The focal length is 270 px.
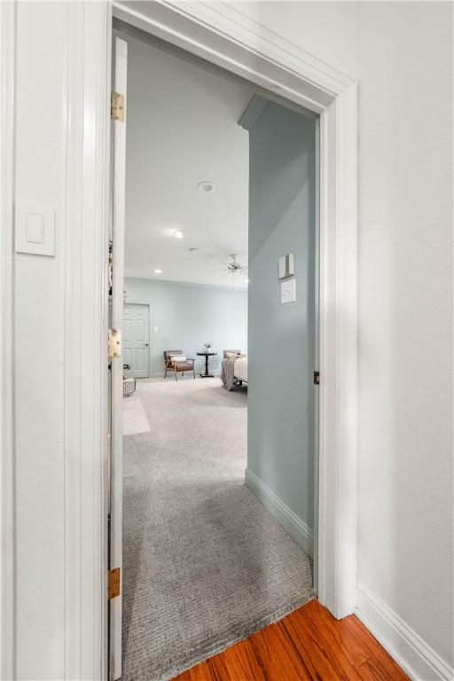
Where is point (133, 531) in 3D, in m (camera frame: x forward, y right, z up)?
(1.51, -0.53, -1.09)

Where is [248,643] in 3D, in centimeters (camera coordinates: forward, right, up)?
(96, 8, -109)

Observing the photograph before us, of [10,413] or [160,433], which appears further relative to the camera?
[160,433]

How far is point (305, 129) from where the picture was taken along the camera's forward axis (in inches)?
55.2

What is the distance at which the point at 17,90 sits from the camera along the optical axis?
621 millimetres

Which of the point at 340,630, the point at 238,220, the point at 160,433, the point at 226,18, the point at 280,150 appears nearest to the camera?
the point at 226,18

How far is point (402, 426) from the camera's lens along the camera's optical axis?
0.92m

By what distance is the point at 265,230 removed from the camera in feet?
5.75

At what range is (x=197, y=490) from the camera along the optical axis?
1928 mm

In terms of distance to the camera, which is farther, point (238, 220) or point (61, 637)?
point (238, 220)

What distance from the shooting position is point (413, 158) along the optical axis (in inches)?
34.7

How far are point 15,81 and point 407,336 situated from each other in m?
1.29

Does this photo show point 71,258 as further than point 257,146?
No

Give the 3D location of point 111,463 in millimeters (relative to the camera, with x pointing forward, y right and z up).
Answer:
(827, -359, -381)

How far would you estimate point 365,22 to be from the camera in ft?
3.47

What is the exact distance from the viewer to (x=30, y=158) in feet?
2.08

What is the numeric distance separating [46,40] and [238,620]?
1.90m

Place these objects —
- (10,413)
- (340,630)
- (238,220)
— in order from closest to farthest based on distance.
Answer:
(10,413)
(340,630)
(238,220)

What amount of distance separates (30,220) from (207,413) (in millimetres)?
3596

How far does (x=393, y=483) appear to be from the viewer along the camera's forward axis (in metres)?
0.95

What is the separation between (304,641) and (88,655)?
2.48 feet

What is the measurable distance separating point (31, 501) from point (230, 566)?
105cm

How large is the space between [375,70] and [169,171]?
2167 mm
